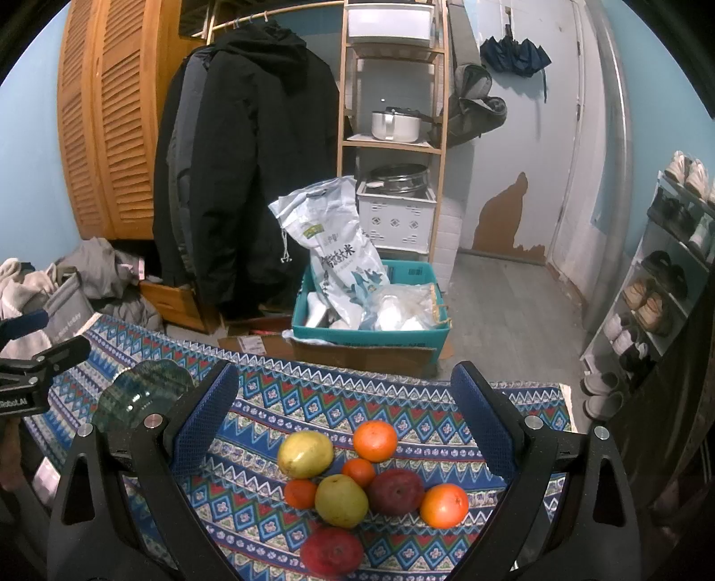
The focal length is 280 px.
the green pear at pixel (341, 501)/the surface at (427, 327) closer to camera: the green pear at pixel (341, 501)
depth gap the surface at (405, 245) vs the teal bin at pixel (371, 336): 211mm
the surface at (543, 347) farther than the surface at (166, 164) by: 400mm
true distance the surface at (447, 453) to the green pear at pixel (341, 501): 191mm
the yellow pear at pixel (304, 454) range from camera: 293mm
